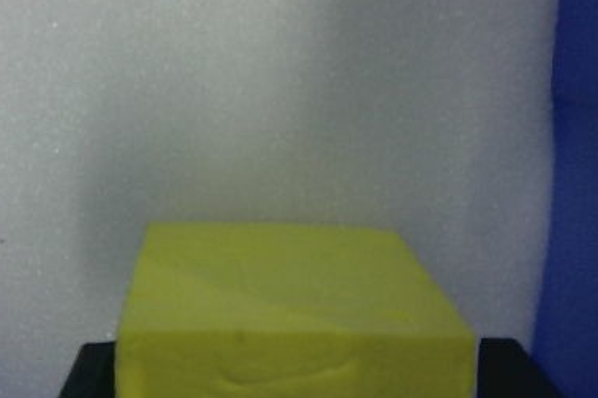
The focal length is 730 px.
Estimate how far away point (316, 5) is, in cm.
17.1
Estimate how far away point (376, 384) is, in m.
0.126
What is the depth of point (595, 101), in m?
0.161
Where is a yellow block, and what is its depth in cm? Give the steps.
Location: (291, 352)
Edge pixels: (115, 354), (475, 354)
Size in the image = 475 - 115 = 360 px
Actual size ≈ 6.1 cm
Distance from the camera = focal length × actual size / size in the image = 730 × 6.1 / 360 = 12.4 cm
